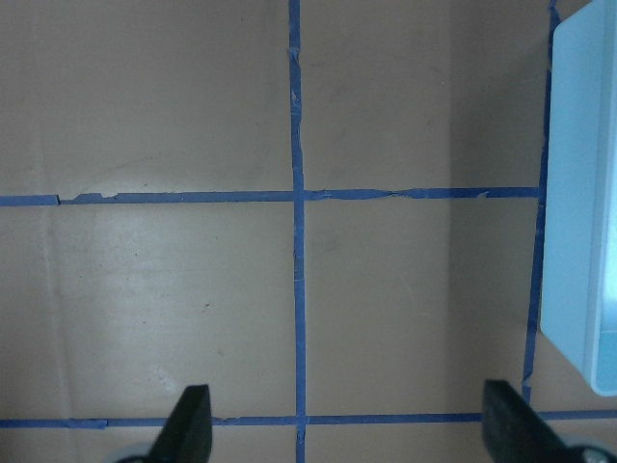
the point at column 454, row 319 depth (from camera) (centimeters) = 45.8
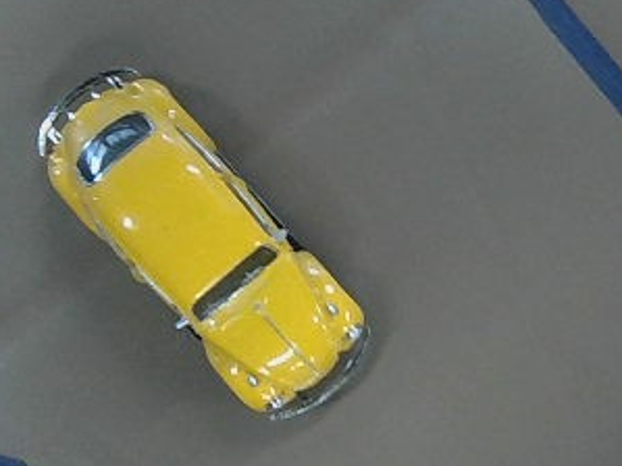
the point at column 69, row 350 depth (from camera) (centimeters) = 32.8
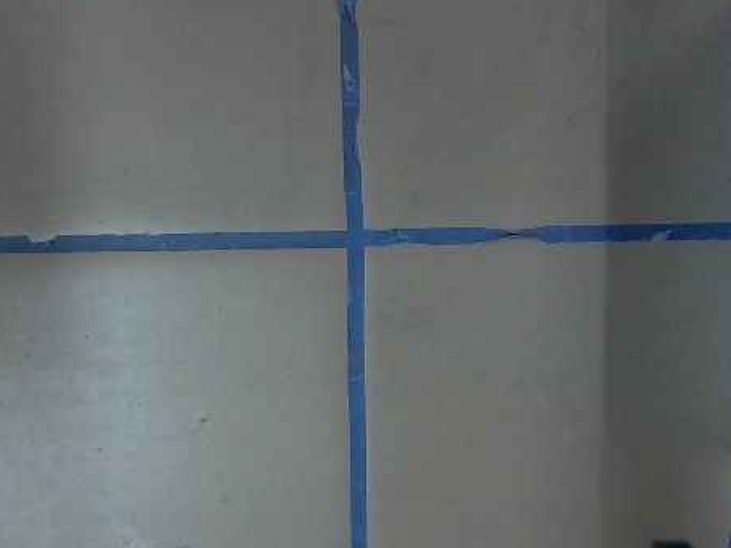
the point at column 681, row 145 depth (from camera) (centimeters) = 43.3
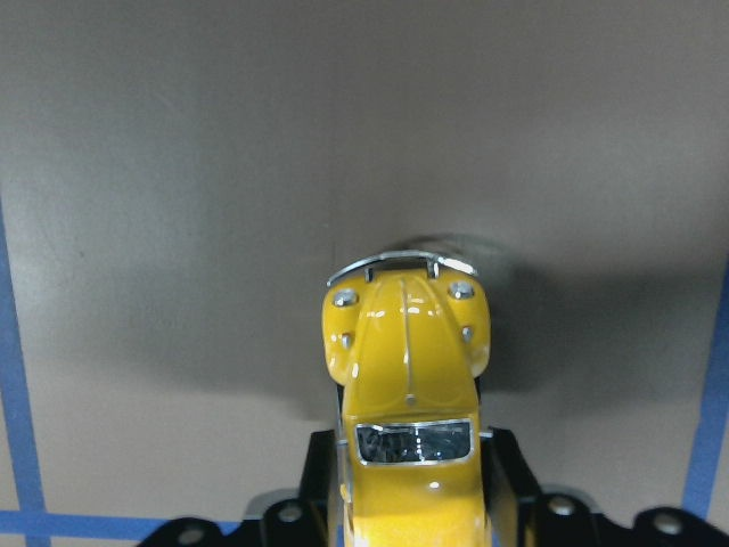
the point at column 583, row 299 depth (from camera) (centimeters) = 17.2
